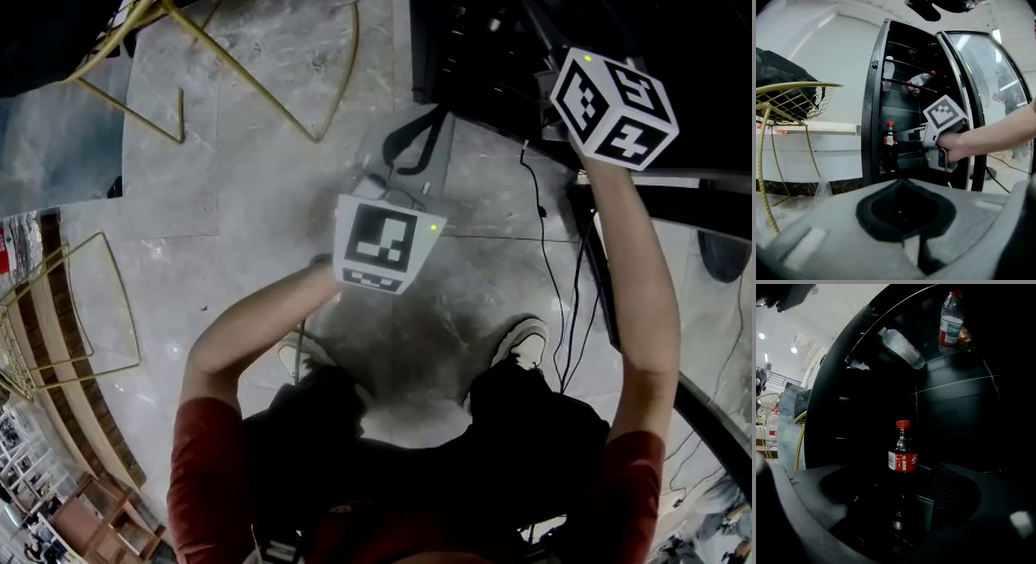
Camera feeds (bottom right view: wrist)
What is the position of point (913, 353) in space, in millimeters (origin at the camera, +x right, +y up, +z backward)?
(64, 249, -236)

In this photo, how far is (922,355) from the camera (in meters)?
0.260

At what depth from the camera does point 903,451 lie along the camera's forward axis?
0.139 m

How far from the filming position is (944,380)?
0.244 meters

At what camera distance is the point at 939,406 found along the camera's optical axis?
0.843 ft

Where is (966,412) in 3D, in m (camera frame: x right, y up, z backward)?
(0.209, 0.032, -0.200)

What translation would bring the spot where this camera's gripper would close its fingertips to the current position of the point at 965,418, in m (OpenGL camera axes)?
(0.214, 0.064, -0.095)

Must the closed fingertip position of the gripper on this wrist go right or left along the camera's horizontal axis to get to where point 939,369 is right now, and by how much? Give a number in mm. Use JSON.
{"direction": "right", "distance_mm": 170}

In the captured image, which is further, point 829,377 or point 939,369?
point 939,369

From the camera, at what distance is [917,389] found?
1.016ft

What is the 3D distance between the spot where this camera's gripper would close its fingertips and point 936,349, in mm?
366

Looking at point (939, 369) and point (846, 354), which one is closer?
point (846, 354)

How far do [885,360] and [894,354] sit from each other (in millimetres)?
67

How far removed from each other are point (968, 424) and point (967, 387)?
0.376 ft

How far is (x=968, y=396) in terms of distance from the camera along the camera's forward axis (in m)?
0.195

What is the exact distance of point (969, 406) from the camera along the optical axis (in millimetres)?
195

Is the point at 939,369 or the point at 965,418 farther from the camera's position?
the point at 939,369

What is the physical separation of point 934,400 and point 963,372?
0.138 metres

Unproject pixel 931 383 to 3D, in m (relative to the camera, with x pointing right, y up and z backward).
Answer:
(0.131, 0.149, -0.275)

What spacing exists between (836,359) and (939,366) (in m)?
0.323

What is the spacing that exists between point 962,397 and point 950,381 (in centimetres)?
6.8

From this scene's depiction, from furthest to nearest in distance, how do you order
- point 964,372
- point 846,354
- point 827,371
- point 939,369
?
point 939,369
point 964,372
point 846,354
point 827,371

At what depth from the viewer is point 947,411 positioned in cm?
24.1

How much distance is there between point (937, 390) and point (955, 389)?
6.3cm

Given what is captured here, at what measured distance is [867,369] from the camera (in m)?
0.157

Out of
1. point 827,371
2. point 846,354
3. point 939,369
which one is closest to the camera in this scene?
point 827,371
